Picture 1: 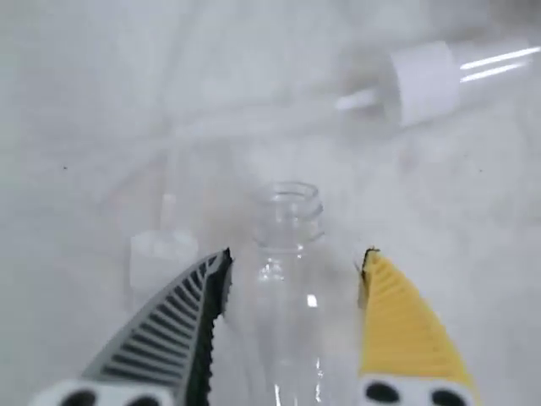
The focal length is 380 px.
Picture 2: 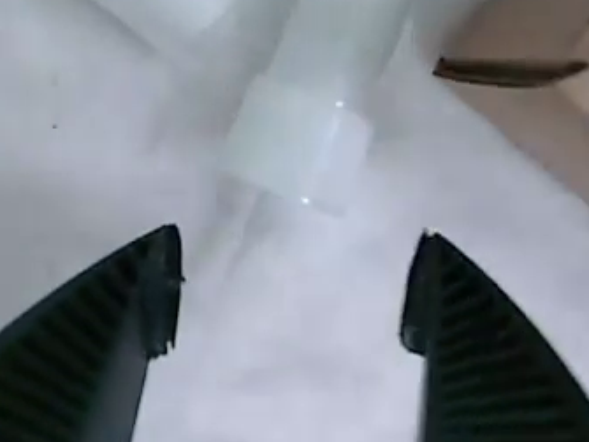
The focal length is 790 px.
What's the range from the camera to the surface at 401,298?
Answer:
Around 15.5 centimeters.
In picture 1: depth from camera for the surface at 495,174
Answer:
Around 13.3 centimeters.
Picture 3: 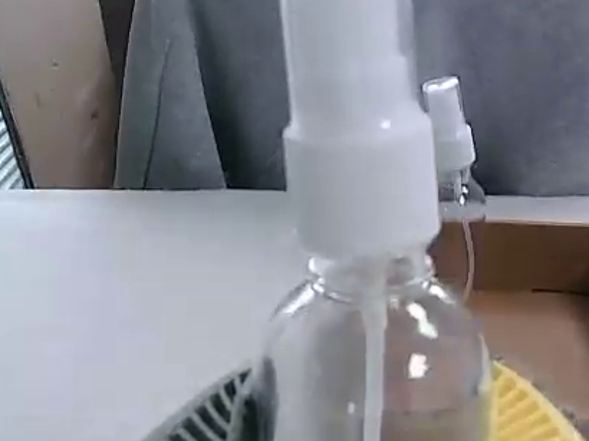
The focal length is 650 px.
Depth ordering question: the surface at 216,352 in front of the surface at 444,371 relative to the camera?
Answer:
No.
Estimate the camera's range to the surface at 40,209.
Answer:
Around 62.2 centimeters.
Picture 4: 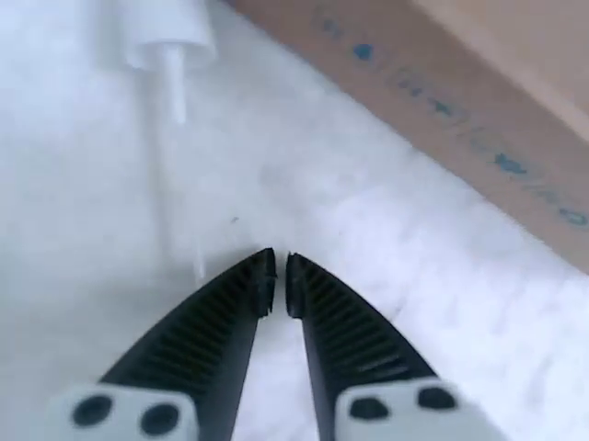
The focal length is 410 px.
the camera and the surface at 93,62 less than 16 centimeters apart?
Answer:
Yes.
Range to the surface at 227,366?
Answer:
Around 9.4 centimeters.
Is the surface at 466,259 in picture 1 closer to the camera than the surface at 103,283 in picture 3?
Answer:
Yes.
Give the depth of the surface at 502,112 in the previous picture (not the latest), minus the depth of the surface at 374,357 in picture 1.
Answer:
48.8 centimeters.
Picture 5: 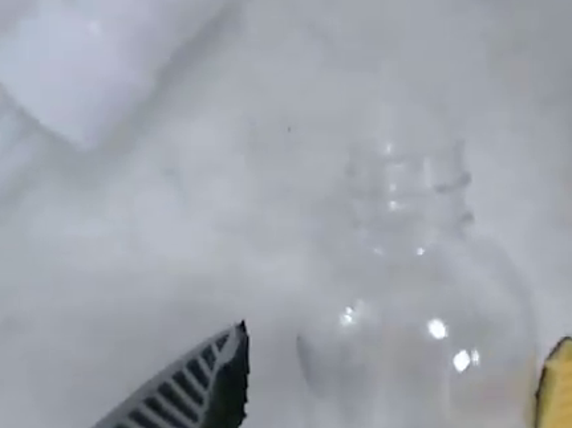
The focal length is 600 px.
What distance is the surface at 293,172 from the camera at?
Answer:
Around 12.6 centimeters.
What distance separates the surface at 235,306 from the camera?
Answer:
Around 13.6 centimeters.
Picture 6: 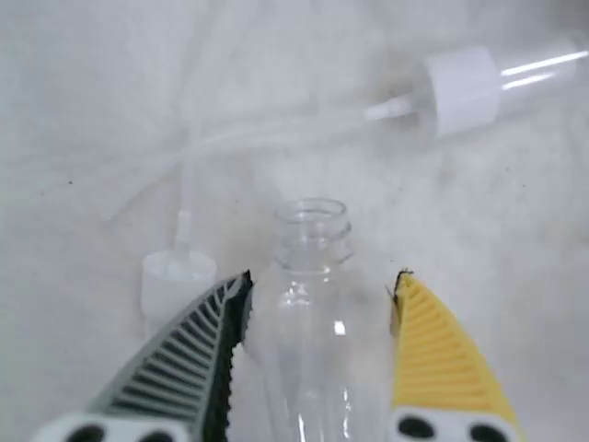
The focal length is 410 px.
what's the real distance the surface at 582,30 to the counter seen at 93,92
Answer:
Around 16.0 centimeters.
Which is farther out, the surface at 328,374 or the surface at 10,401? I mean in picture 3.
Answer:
The surface at 10,401.
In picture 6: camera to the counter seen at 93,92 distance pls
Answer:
Around 14.9 centimeters.
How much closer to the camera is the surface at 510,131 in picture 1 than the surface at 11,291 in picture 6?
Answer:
3.5 centimeters.
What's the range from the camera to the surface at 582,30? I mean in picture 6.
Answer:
Around 12.2 centimeters.
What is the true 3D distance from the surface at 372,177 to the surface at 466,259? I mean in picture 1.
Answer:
Around 4.6 centimeters.
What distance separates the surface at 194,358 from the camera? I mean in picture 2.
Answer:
Around 15.3 centimeters.
